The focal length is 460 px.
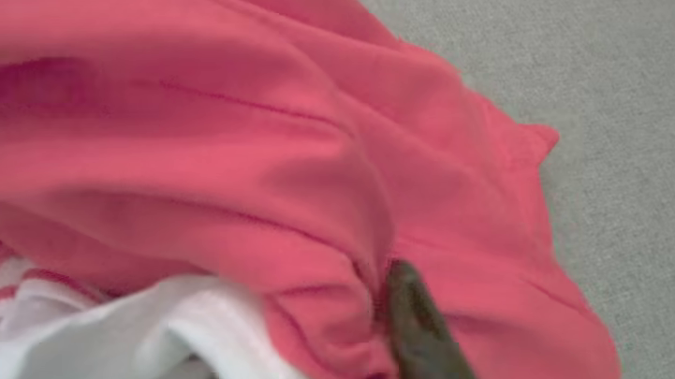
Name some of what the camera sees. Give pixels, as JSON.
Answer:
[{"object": "clothing", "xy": [207, 96]}]

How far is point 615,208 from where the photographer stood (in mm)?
296

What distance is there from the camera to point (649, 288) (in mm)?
273

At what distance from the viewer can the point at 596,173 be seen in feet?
0.991

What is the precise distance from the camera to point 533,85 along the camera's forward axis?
0.294 metres

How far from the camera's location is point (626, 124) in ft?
1.036

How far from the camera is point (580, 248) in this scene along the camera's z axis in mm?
276
